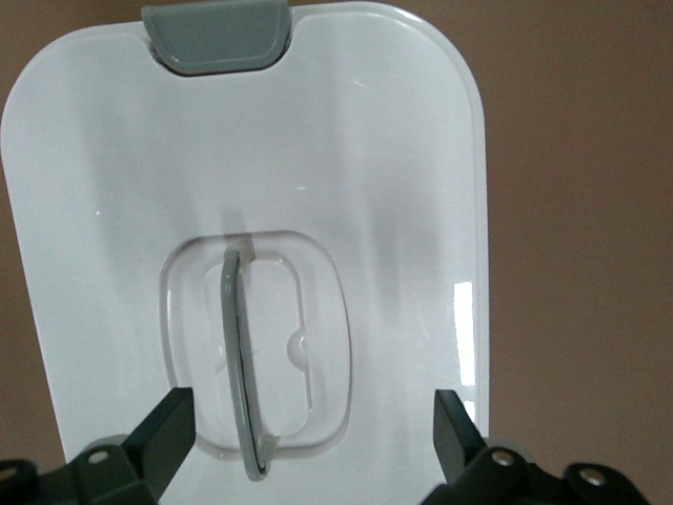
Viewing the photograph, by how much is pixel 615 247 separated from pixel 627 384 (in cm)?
12.9

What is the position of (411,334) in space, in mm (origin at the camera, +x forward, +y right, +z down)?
(205, 36, 39)

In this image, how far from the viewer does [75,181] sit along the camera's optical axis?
0.195 m

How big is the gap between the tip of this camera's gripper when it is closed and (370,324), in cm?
5.6

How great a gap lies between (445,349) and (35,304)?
0.694ft

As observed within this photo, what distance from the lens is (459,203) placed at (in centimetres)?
19.1

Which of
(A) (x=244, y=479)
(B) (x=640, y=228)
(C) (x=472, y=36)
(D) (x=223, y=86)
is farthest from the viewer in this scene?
(B) (x=640, y=228)

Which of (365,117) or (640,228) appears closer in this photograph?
(365,117)

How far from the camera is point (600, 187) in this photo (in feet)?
1.115

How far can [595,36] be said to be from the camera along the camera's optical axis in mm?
320

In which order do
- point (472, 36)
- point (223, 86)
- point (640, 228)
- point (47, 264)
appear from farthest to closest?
point (640, 228) → point (472, 36) → point (47, 264) → point (223, 86)

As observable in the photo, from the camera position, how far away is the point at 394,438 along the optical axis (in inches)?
8.54

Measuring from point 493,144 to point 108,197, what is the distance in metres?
0.284

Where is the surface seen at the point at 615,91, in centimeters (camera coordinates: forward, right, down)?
(32.6, 22.3, -13.4)

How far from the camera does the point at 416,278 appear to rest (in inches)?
7.84

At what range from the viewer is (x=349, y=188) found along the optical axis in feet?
0.630

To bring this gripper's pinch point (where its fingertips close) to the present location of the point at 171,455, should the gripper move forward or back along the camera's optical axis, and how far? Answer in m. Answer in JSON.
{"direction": "back", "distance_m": 0.032}

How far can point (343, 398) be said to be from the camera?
21.5 centimetres

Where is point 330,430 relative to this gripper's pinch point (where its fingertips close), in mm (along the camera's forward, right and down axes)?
(56, 5, 32)

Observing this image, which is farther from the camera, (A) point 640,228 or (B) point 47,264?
(A) point 640,228

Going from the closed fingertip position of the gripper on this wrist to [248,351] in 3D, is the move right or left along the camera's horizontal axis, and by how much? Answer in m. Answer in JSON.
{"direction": "left", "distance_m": 0.036}

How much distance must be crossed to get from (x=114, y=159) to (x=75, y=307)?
3.14 inches

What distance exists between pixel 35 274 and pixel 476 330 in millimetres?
225

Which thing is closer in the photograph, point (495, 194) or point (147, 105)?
point (147, 105)

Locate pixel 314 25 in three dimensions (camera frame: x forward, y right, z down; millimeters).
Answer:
(178, -11, -102)

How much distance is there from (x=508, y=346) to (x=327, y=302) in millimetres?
232

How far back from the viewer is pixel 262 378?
21.3 centimetres
